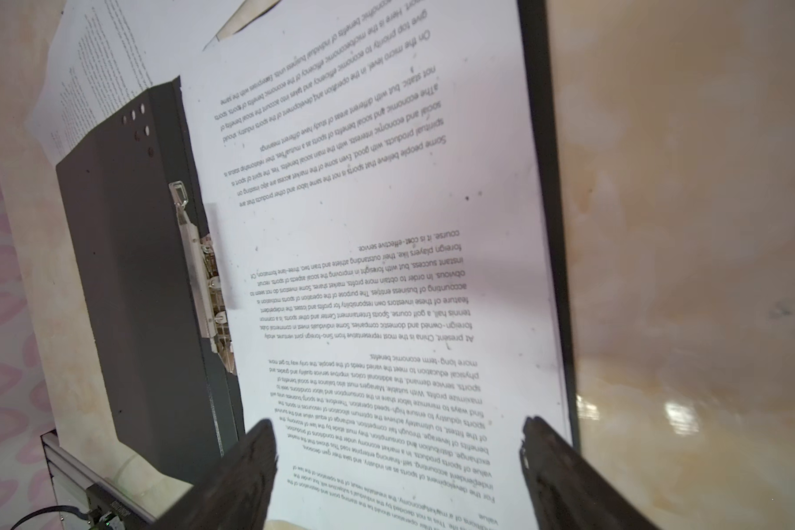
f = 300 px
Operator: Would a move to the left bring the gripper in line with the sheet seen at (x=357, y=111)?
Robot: yes
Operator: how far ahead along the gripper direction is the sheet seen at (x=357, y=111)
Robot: about 3.8 inches
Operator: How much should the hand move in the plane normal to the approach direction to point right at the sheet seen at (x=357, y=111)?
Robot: 0.7 inches left, 3.4 inches up
